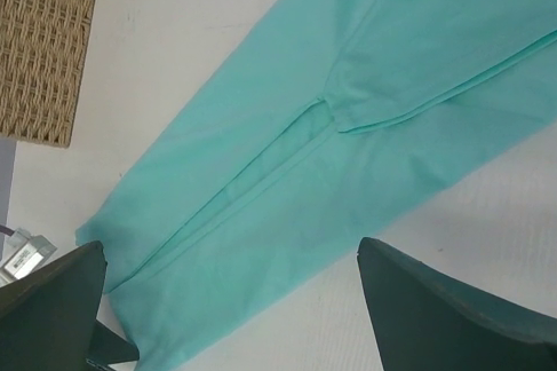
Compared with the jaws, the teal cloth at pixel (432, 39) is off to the right.
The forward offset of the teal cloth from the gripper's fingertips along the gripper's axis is 0.22 m.
